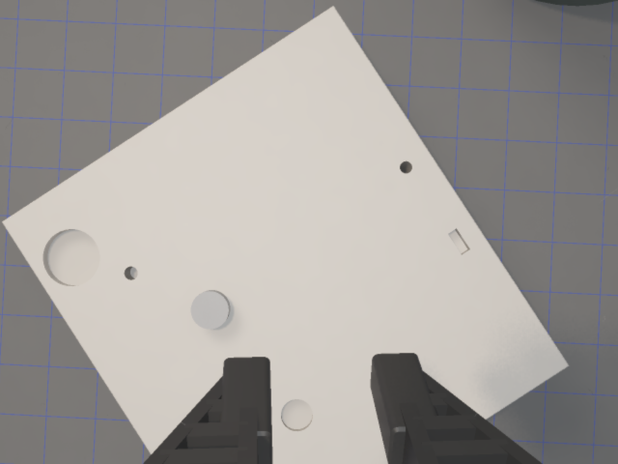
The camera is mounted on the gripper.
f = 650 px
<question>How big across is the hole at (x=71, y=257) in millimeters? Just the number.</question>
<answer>27</answer>
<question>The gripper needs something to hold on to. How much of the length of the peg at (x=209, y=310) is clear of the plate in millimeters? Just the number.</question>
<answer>8</answer>
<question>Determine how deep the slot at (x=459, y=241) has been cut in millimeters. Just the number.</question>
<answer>5</answer>
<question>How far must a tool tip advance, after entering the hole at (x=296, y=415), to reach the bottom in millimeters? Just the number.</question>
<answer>3</answer>
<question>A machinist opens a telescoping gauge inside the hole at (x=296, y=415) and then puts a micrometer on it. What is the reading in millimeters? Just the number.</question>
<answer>15</answer>
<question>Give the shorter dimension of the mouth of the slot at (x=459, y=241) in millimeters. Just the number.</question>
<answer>5</answer>
